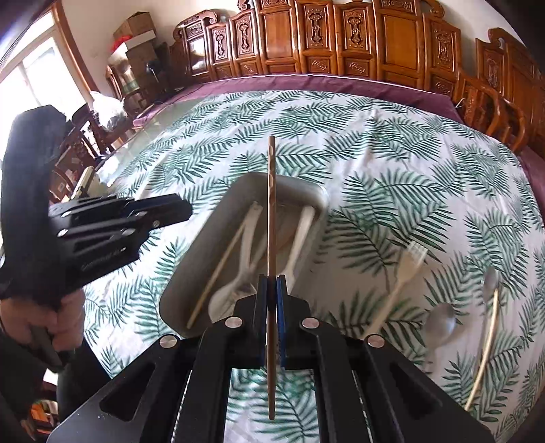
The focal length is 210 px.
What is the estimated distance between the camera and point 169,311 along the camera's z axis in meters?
0.196

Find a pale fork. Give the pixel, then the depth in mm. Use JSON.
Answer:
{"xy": [405, 273], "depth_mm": 205}

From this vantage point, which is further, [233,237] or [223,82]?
[223,82]

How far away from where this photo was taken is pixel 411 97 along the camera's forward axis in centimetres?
63.5

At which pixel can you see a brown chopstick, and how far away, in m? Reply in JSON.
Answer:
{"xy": [271, 238], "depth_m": 0.139}

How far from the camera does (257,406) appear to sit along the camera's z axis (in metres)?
0.160

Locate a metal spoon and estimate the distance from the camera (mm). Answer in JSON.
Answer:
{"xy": [441, 319], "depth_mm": 154}

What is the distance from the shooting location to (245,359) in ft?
0.219

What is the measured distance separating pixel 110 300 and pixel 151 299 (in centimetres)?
10.4

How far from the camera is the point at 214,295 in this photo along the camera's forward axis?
22.1 cm

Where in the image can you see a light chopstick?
(487,345)

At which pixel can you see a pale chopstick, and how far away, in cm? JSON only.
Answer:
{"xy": [215, 275], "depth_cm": 25.1}

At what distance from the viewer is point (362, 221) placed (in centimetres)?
25.5

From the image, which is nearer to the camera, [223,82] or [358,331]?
[358,331]

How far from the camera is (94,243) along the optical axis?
3.45 inches

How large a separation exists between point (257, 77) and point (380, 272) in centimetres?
129.7

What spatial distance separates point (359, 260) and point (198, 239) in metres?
0.186

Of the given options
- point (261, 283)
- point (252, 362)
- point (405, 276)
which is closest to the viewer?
point (252, 362)

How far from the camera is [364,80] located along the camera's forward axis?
783 millimetres

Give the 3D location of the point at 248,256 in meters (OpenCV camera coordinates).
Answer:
(-0.026, 0.030, 0.240)

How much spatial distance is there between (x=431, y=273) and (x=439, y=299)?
0.035 meters

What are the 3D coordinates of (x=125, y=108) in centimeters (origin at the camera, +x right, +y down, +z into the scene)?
(-117.0, -97.4, 116.4)
